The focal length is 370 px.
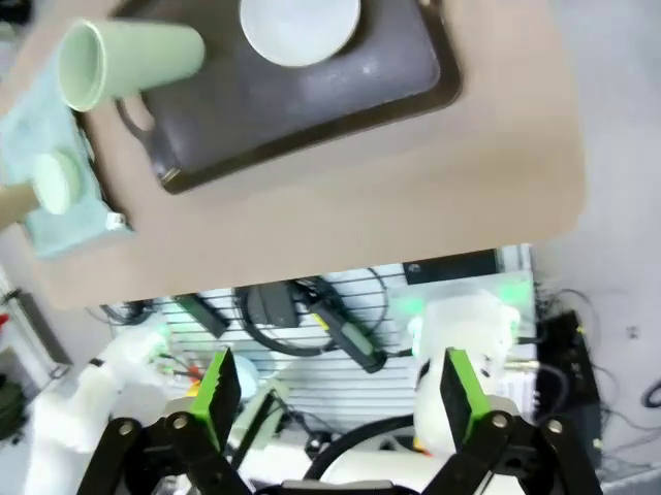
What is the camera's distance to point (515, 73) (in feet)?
0.992

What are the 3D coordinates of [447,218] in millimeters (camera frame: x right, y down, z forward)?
(127, -41, 398)

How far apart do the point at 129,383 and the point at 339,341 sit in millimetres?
570

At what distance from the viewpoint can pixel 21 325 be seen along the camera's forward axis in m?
2.901

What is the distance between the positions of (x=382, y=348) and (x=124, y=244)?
0.510 meters

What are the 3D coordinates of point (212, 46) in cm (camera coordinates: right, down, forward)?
(-13.9, -24.2, 37.6)

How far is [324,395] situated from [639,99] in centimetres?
134.4

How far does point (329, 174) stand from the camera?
41.7 centimetres

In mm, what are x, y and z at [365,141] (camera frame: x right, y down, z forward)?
(35, -120, 385)

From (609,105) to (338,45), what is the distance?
1.157 metres

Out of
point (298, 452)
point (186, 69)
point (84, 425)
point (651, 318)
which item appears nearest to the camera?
point (186, 69)

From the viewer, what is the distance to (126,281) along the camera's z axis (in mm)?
634

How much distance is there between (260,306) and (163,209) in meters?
0.294

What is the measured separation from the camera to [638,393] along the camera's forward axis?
138.4 centimetres

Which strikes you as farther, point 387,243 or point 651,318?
point 651,318

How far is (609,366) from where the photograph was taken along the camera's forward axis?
1.377 meters

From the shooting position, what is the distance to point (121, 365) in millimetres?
800

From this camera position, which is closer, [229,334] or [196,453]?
[196,453]

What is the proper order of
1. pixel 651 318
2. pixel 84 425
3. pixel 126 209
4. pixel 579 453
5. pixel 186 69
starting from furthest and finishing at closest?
pixel 651 318 → pixel 84 425 → pixel 126 209 → pixel 186 69 → pixel 579 453

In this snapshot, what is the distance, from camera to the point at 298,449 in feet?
2.878

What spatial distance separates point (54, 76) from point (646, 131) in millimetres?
1600

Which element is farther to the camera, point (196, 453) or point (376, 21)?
point (376, 21)

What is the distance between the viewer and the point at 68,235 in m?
0.608
